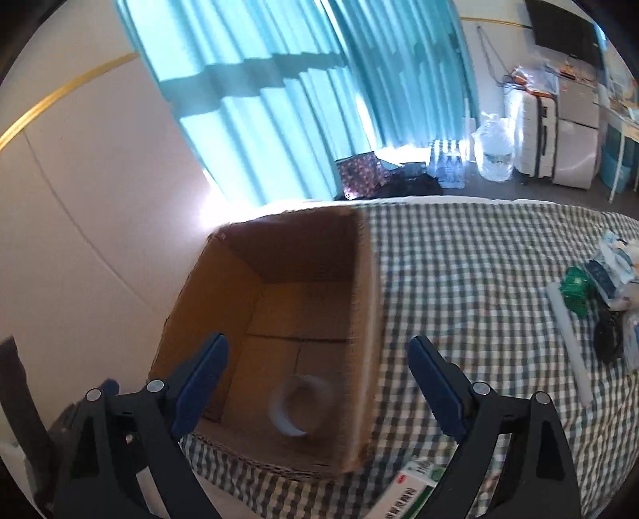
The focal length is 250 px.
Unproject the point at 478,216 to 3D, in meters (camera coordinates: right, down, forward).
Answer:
(0.272, -0.088, 0.353)

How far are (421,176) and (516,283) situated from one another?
1292mm

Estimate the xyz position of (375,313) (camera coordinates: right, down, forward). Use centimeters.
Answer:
(5.8, 4.7, 24.8)

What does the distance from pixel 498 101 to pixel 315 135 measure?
1.367m

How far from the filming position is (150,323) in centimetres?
42.0

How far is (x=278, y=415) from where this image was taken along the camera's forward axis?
27.4 centimetres

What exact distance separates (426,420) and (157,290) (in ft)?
1.735

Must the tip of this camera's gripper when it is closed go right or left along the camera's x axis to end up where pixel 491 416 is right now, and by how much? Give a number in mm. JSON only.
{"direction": "right", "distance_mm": 51}

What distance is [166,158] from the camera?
1.399 ft

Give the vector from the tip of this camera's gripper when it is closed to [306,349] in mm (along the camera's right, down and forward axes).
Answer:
(-19, 77, 201)

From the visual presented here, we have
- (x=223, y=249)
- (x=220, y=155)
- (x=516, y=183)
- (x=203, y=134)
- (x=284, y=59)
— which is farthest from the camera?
(x=516, y=183)

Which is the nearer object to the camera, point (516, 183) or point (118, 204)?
point (118, 204)

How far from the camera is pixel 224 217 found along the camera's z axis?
60.5 centimetres

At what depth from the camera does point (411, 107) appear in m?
1.485

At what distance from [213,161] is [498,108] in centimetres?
182.9

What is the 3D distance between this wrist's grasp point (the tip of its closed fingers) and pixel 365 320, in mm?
78

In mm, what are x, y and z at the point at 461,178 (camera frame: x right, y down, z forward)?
(883, -556, 1277)

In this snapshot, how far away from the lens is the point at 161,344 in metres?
0.232

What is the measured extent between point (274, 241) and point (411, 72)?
5.935 feet

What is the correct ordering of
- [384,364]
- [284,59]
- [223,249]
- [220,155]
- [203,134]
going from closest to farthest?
[384,364]
[223,249]
[203,134]
[220,155]
[284,59]

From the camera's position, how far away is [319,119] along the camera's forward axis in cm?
109.3

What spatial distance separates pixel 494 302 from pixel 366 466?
260mm

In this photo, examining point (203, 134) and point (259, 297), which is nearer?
point (259, 297)

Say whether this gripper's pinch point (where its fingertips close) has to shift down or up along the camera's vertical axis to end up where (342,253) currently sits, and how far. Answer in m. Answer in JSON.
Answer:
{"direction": "up", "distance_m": 0.056}

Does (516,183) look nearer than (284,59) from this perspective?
No

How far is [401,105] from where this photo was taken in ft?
4.953

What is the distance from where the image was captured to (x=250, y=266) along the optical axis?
1.292 feet
